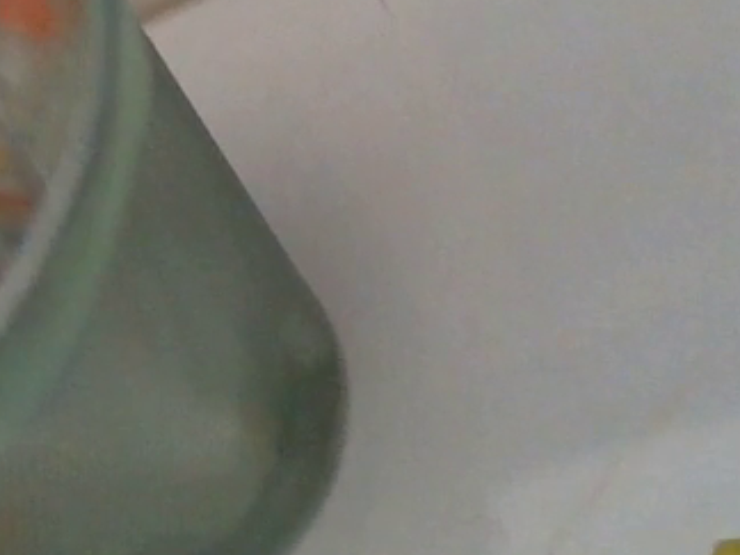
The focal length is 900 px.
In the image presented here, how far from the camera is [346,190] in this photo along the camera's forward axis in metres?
0.512

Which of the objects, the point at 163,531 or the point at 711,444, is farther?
the point at 711,444

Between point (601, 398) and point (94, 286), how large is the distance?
280 millimetres

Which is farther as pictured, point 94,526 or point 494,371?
point 494,371

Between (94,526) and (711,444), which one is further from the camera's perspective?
(711,444)

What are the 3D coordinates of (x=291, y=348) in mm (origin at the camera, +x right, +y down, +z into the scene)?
(-33, 30, 375)

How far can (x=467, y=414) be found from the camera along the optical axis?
440 mm

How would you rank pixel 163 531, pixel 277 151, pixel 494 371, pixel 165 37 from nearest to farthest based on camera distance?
pixel 163 531 < pixel 494 371 < pixel 277 151 < pixel 165 37

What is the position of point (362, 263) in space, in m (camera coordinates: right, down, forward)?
(-0.005, -0.008, 0.489)

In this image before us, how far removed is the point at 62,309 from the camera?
202 mm

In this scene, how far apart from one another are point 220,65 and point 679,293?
1.041ft

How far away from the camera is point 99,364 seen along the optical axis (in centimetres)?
23.0

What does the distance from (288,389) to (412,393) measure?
0.321ft

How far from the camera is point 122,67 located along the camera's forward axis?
216 mm

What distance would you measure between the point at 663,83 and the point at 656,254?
0.101 m

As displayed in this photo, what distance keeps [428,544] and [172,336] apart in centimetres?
20.4

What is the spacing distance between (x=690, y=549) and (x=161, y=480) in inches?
9.19

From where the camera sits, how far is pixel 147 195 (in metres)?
0.236

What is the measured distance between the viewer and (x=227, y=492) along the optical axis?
13.11 inches

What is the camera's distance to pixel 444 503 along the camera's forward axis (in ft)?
1.395

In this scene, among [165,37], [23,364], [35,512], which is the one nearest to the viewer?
[23,364]

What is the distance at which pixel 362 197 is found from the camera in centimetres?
50.7

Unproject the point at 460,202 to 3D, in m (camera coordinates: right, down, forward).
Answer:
(0.048, -0.041, 0.489)
